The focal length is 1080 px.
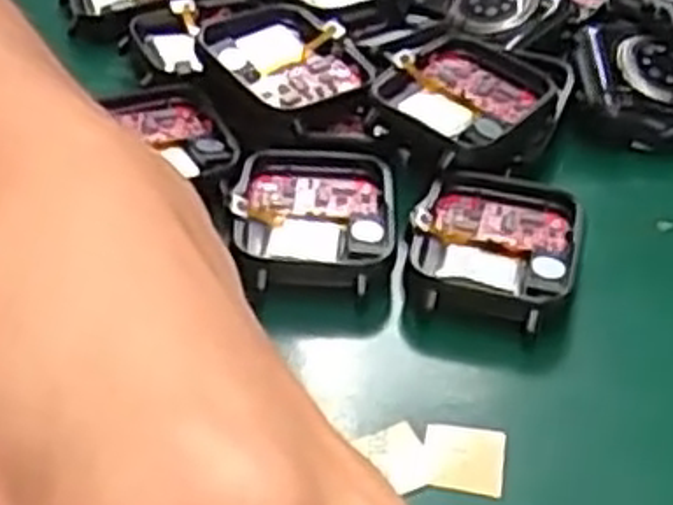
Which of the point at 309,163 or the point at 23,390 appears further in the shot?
the point at 309,163

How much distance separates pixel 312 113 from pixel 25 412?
149 mm

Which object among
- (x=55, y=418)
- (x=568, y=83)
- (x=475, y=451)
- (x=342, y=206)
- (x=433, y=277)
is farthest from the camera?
(x=568, y=83)

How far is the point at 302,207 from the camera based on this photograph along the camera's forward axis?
0.842 ft

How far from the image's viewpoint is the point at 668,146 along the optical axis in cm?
28.8

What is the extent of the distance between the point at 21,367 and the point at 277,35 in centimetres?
17.3

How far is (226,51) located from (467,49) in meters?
0.065

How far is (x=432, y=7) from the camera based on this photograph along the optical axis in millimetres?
323

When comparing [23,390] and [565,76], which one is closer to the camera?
[23,390]

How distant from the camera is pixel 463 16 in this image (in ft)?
1.049

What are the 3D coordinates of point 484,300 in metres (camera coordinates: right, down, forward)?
(0.032, 0.010, 0.232)

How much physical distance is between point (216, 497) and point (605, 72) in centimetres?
21.5

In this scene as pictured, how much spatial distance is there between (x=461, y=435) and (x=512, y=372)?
1.08 inches

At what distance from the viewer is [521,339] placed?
0.233 meters

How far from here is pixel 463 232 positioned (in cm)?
25.2

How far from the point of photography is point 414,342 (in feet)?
0.782

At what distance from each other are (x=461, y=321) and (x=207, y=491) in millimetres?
129

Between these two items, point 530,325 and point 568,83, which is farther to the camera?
point 568,83

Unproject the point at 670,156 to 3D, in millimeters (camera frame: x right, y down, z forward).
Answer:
(88, -25, 288)

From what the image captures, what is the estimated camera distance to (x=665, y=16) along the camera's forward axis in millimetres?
301

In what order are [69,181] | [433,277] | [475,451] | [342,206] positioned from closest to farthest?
[69,181]
[475,451]
[433,277]
[342,206]

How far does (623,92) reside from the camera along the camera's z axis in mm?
287

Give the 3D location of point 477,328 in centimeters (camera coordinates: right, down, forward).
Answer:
(3.0, 1.6, 23.5)
